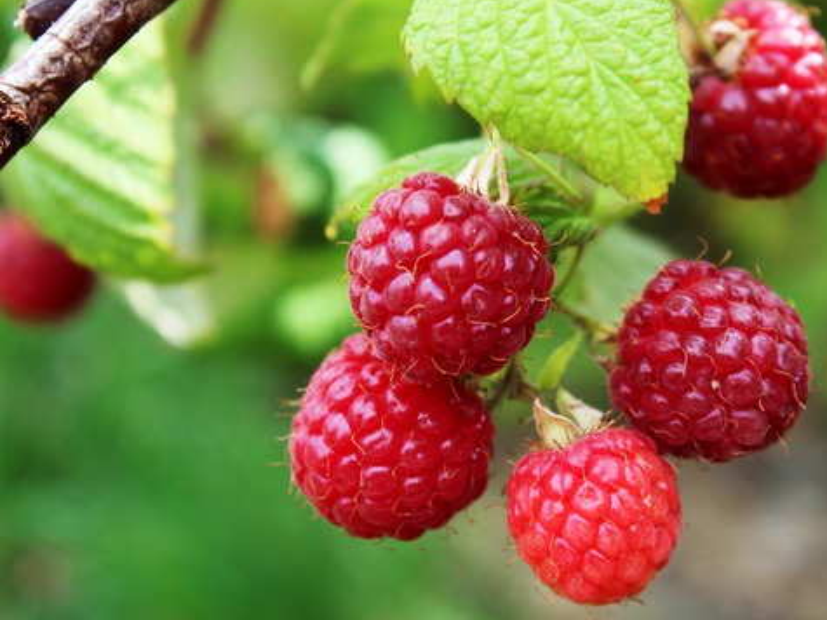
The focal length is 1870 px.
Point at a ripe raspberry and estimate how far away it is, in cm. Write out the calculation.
Location: (448, 279)
Edges: (364, 220), (530, 338)
Size in pixels = √((530 − 364)² + (338 − 220)²) = 204 px
Real size ≈ 1.8 cm
Depth = focal length × real size / size in pixels = 1870 × 1.8 / 204 = 16.5 cm
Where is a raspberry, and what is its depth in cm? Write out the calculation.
Location: (387, 446)
Edges: (298, 410), (484, 486)
Size in pixels = √((484 − 298)² + (486 − 410)²) = 201 px
Real size ≈ 2.0 cm
Depth = focal length × real size / size in pixels = 1870 × 2.0 / 201 = 18.6 cm
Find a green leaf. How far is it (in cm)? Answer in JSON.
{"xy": [561, 61], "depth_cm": 16.6}
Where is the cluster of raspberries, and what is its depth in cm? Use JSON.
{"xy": [493, 307], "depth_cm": 16.8}
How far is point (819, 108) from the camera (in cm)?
19.8
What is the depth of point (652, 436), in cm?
18.2
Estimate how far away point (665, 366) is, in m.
0.178
